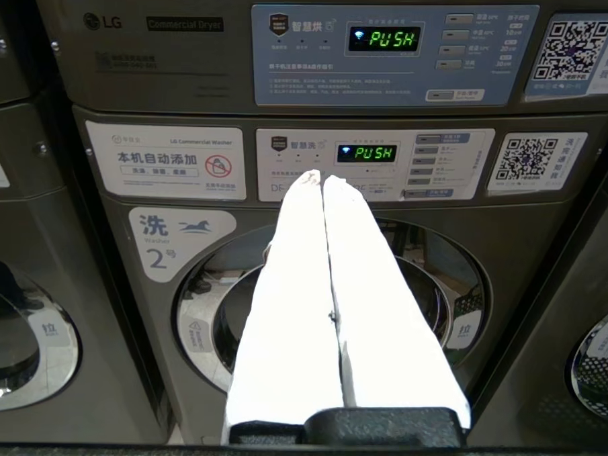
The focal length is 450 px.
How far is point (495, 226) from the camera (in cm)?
61.9
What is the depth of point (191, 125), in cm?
51.1
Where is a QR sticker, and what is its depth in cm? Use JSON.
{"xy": [574, 41], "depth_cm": 45.5}
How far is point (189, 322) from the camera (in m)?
0.76
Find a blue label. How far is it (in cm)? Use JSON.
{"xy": [342, 55], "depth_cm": 45.2}
